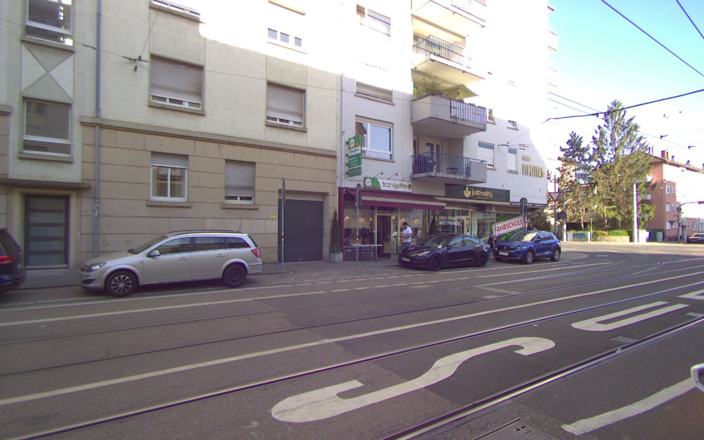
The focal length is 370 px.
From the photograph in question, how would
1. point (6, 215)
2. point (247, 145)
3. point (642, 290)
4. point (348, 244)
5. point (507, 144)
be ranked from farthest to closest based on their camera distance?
point (507, 144) → point (348, 244) → point (247, 145) → point (6, 215) → point (642, 290)

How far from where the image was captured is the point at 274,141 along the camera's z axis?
48.9ft

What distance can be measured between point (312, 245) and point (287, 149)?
13.6 feet

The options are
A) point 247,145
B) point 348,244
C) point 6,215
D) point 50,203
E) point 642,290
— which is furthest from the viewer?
point 348,244

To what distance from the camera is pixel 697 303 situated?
732cm

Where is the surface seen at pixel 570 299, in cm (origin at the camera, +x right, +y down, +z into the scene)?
(454, 159, 765)

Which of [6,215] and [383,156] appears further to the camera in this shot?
[383,156]

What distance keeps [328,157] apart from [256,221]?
4283 millimetres

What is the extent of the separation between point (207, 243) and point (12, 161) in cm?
644

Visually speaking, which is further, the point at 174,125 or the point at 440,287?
the point at 174,125

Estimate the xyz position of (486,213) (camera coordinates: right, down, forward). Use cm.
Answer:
(923, -46, 2525)

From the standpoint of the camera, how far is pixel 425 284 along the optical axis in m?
9.58

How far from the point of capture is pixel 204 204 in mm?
13547

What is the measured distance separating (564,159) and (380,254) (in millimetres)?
50666

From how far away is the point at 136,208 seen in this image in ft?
40.5

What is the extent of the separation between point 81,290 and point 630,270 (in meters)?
16.8

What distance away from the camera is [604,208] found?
52.4m

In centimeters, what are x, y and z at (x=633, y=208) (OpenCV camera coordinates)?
(3936, -157, 5145)

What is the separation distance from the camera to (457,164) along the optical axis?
21688 mm

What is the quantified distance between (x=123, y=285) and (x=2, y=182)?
17.3 feet

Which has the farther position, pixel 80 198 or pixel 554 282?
pixel 80 198

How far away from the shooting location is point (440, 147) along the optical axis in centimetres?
2214

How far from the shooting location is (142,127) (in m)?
12.4
